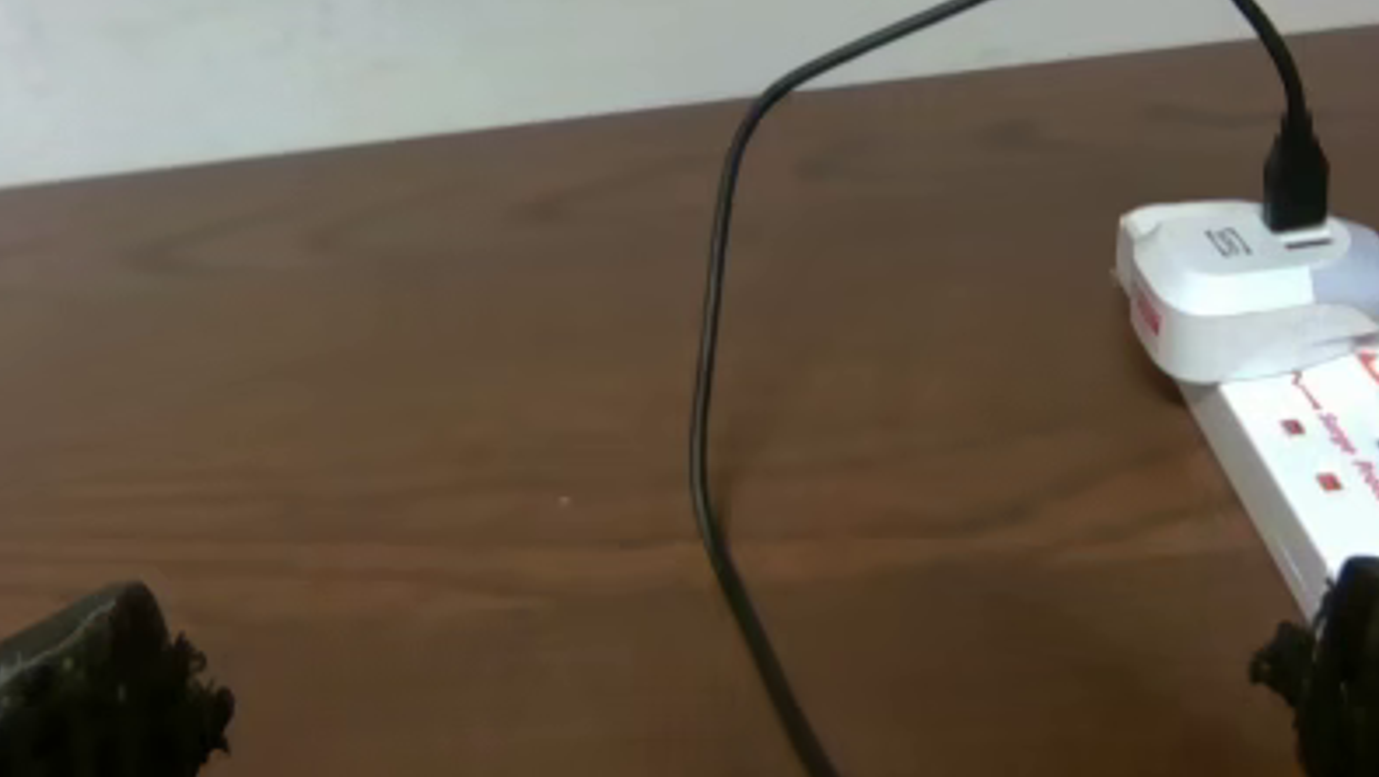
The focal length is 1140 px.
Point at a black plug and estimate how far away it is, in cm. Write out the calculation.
Location: (1296, 180)
Endpoints: (1296, 110), (1296, 229)
Span in pixels = 229 - 110 = 119 px
True span ≈ 3.5 cm
Distance from the camera = focal length * true span / span in pixels = 1140 * 3.5 / 119 = 33.5 cm
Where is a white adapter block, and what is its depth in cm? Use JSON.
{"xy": [1366, 467], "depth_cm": 29.7}
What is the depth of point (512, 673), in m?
0.31
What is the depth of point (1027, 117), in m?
0.54
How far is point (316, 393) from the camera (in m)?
0.44
